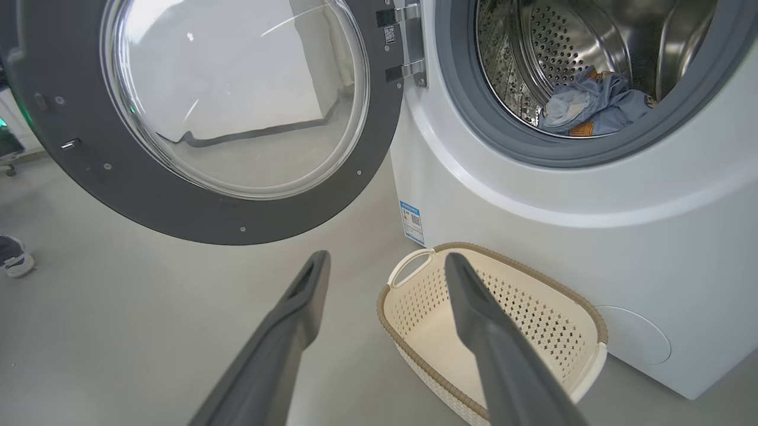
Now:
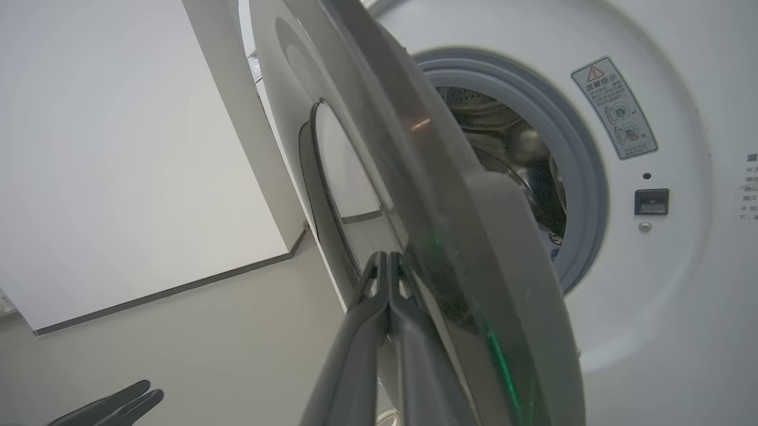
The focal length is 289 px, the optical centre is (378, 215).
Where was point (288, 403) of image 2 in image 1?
[327, 238]
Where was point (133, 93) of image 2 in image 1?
out of view
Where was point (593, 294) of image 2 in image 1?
[695, 134]
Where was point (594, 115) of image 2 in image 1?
out of view
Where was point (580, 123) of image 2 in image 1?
out of view
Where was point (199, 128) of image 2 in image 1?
out of view
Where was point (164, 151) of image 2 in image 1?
out of view
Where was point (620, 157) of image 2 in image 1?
out of view
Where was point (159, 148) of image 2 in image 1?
out of view
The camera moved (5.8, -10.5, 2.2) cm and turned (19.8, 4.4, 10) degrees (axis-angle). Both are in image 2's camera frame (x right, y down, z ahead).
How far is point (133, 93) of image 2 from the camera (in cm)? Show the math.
In image 1: out of view, so can't triangulate
Depth by eye ≈ 117.0 cm
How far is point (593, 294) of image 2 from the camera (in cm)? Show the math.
In image 1: (695, 134)
Lens distortion: too large to triangulate
Depth by eye ≈ 27.0 cm
